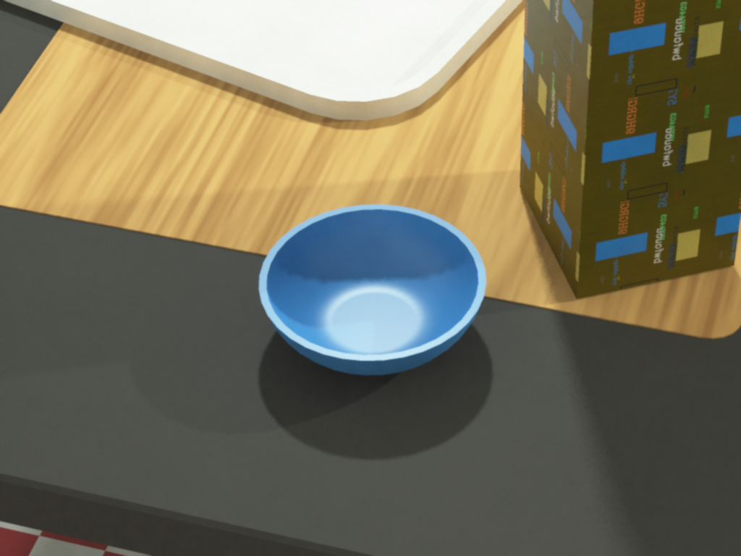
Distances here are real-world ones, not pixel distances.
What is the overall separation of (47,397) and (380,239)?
5.92 inches

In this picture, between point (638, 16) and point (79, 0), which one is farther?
point (79, 0)

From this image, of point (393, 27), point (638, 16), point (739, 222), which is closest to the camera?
point (638, 16)

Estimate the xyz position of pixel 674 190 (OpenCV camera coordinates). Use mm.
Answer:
(120, -35, 795)

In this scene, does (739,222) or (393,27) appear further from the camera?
(393,27)

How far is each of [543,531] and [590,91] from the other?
6.43 inches

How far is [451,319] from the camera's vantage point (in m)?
0.804

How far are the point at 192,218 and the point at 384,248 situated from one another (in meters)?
0.091

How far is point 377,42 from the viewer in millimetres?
949

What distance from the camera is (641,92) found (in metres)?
0.756

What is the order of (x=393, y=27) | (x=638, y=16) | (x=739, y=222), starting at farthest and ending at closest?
(x=393, y=27) > (x=739, y=222) > (x=638, y=16)

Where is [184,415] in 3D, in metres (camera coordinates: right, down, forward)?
(-0.072, 0.054, 0.783)

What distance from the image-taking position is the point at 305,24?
0.961 m

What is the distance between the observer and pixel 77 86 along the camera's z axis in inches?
36.86

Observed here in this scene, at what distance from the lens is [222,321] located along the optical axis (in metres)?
0.821

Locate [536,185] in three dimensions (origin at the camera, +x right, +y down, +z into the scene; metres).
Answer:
(0.070, -0.039, 0.846)

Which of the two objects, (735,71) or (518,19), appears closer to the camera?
(735,71)

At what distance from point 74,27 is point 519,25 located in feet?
0.702

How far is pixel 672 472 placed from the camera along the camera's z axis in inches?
29.72

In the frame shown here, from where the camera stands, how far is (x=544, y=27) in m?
0.787

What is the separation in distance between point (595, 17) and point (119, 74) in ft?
0.963

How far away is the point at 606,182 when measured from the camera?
78.2 cm

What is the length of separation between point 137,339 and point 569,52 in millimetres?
209
